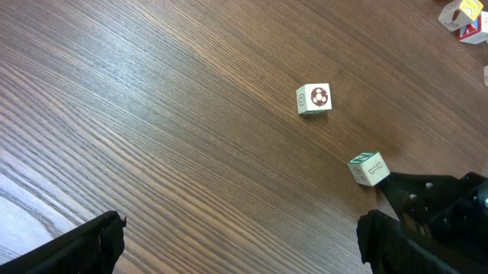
How far is the small green-printed cube at [368, 167] beyond where the jaws currently end, along the gripper axis, in millimetres?
Answer:
Around 170 mm forward.
Side offset from my fingertips to the soccer-ball cube at [314, 100], in millimetres?
Answer:
I'd say 79 mm to the right.
Could you work out how far sideways the hand has to go to line up with the small green-printed cube at [368, 167], in millimetres?
Answer:
I'd say 144 mm to the right.
